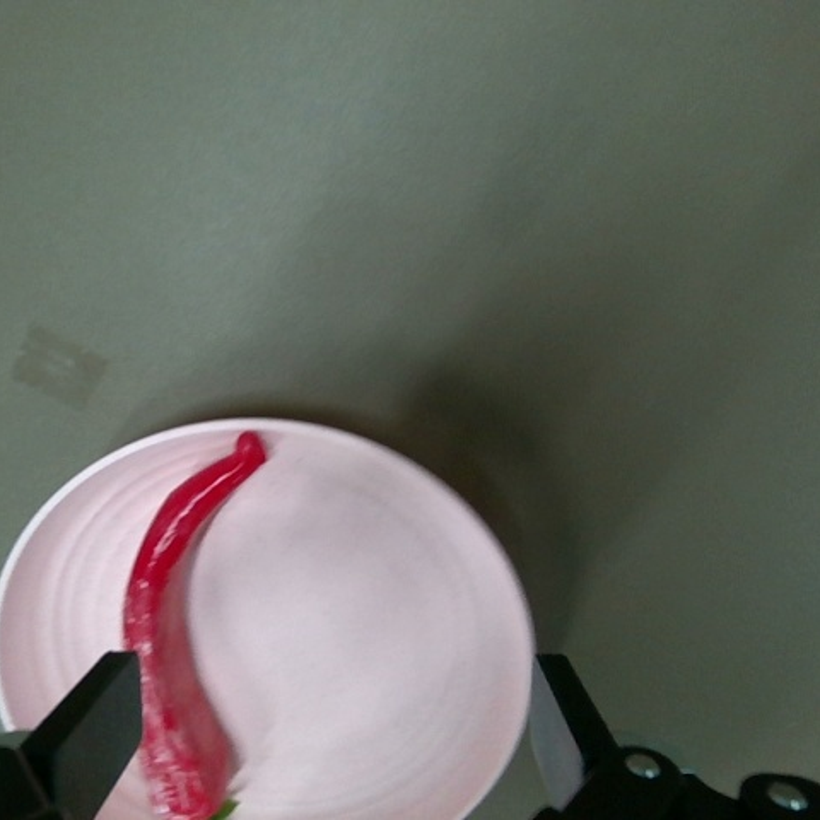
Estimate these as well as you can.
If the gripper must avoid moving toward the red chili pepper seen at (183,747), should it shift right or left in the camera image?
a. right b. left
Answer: a. right
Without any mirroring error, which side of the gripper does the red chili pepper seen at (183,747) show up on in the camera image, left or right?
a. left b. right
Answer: a. left
